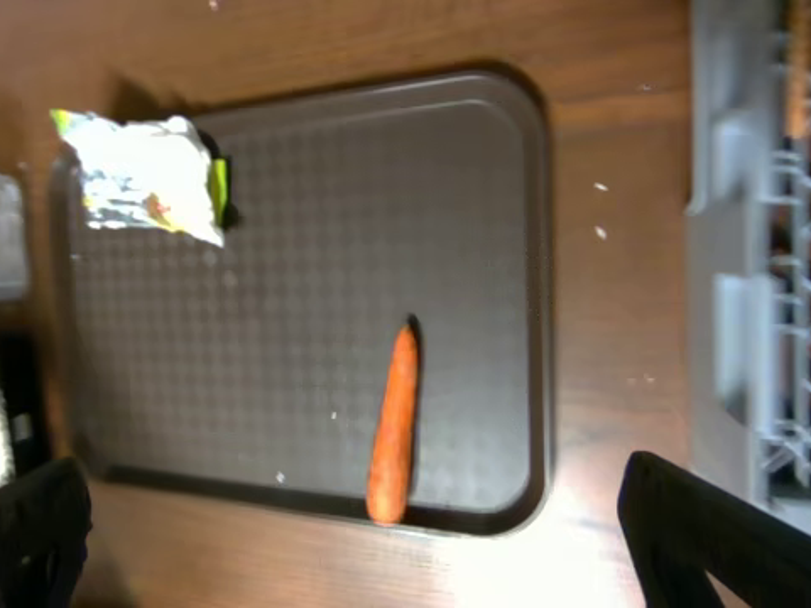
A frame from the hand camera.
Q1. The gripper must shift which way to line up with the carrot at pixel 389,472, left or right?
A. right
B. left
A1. A

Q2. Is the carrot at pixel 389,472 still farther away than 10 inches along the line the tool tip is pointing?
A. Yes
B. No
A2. B

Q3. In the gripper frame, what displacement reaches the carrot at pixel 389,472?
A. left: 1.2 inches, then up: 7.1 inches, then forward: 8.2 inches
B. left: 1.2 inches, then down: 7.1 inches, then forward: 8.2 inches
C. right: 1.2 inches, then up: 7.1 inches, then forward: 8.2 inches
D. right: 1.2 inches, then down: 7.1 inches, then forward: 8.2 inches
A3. D

